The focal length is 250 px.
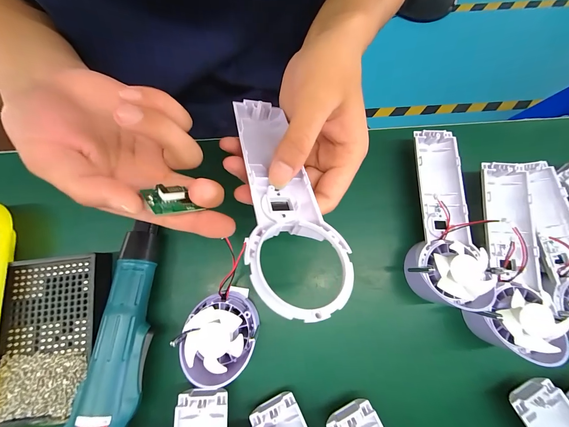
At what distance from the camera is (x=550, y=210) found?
0.845ft

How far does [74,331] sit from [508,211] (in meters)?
0.431

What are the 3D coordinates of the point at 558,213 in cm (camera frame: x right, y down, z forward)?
(27.4, 0.0, 25.4)

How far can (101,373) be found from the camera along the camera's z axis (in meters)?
0.201

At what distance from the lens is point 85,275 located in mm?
246

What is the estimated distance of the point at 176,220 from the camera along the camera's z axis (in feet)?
0.543

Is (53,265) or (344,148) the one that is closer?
(344,148)

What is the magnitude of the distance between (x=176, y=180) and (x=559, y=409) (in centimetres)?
36.5

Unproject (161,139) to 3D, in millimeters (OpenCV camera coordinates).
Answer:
(-72, -43, 148)

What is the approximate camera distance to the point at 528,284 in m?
0.233

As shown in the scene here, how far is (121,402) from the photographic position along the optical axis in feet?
0.659

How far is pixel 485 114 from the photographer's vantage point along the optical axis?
117.2 cm

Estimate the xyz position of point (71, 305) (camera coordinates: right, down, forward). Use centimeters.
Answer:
(-20.0, 8.7, 23.9)

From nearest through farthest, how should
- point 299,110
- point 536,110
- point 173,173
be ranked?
point 299,110
point 173,173
point 536,110

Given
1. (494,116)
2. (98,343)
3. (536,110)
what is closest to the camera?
(98,343)

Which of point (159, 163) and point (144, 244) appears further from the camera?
point (144, 244)

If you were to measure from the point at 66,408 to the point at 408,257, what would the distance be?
335 mm

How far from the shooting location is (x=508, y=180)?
256mm

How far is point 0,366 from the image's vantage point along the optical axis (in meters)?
0.221

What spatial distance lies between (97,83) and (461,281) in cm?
32.0

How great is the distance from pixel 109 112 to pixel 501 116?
4.764 ft

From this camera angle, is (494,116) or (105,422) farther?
(494,116)

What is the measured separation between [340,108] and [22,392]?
34.2cm
